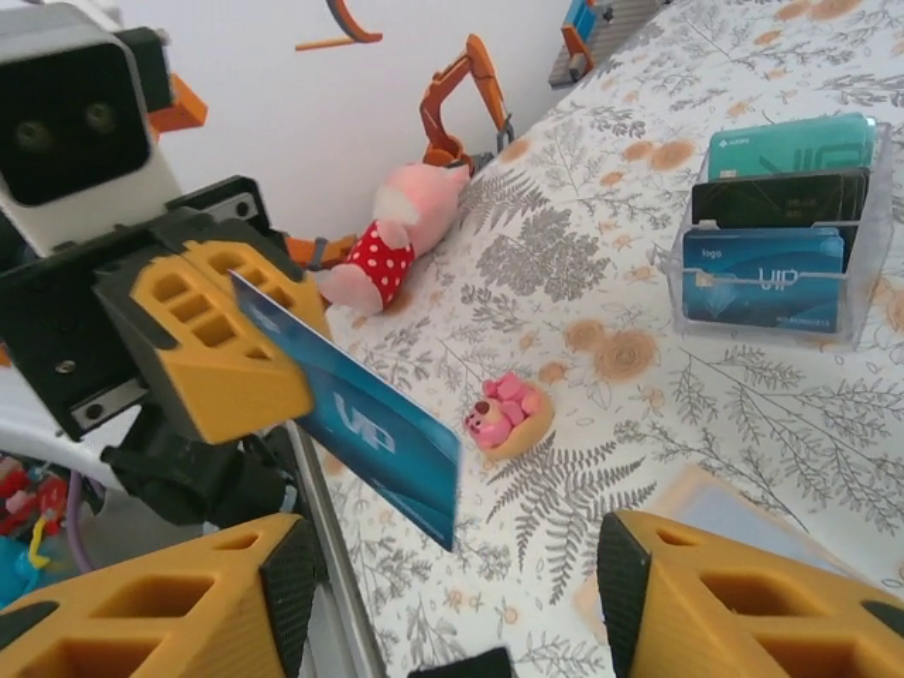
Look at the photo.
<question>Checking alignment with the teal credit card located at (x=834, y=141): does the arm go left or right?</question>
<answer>right</answer>
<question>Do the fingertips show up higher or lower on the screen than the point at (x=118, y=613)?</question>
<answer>higher</answer>
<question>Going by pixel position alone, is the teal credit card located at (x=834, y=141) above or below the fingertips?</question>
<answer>above</answer>
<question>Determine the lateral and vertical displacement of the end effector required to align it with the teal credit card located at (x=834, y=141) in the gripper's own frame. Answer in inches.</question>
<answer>right 8.8 inches, then up 1.3 inches</answer>
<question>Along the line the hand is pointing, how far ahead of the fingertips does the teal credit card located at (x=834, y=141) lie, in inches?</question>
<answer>10.8 inches</answer>
